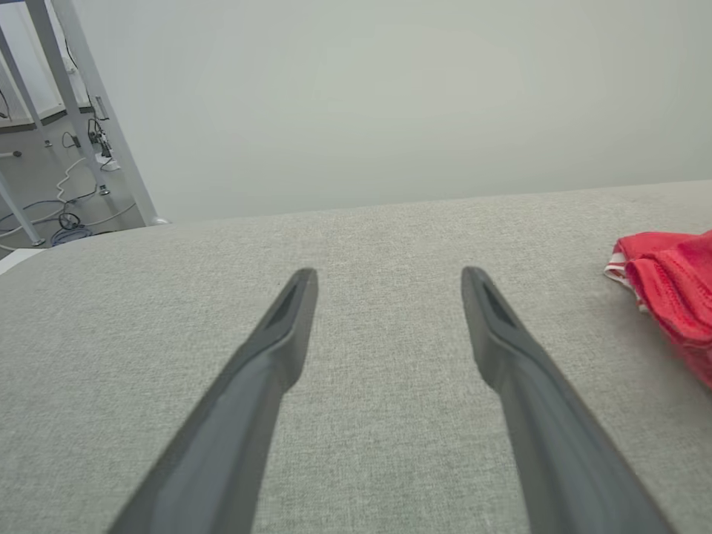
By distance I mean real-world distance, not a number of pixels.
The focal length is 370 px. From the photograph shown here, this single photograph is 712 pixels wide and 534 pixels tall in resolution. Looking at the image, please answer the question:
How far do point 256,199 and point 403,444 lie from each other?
56.7 cm

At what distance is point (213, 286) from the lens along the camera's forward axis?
0.976ft

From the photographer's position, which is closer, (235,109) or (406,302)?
(406,302)

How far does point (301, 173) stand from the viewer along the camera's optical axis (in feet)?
2.090

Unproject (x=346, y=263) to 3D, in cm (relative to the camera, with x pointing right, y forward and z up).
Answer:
(-0.7, 30.7, 0.3)

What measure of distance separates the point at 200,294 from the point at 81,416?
0.353ft

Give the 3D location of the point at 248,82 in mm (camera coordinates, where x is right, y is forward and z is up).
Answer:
(-163, 546, 281)

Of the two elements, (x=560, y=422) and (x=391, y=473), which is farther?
(x=391, y=473)

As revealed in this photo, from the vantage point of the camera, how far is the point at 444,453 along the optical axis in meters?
0.178

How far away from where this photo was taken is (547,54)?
525mm

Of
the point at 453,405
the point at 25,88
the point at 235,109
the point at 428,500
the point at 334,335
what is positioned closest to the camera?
the point at 428,500

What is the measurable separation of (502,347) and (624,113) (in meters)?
0.723

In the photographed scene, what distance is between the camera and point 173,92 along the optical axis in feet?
1.815

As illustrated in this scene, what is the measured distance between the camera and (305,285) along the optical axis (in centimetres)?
9.7

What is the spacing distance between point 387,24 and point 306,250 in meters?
0.384

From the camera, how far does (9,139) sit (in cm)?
216.1

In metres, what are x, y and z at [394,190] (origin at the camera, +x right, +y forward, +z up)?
(0.071, 0.658, 0.141)

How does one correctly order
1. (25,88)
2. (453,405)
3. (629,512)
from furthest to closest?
(25,88) → (453,405) → (629,512)

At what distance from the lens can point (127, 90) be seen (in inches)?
21.69

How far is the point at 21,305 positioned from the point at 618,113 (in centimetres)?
84.3

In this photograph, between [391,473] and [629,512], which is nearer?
[629,512]

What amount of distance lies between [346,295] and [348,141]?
40.4 centimetres

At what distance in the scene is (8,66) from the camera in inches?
71.12
